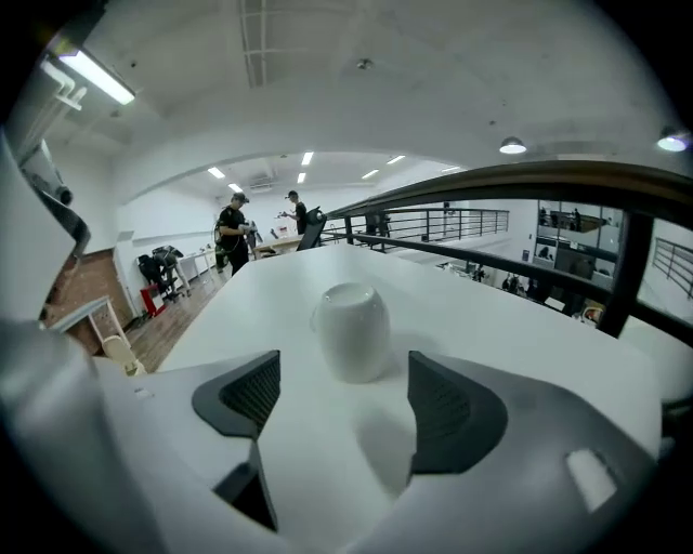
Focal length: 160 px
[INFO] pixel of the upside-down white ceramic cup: (x=352, y=329)
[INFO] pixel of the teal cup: No teal cup visible.
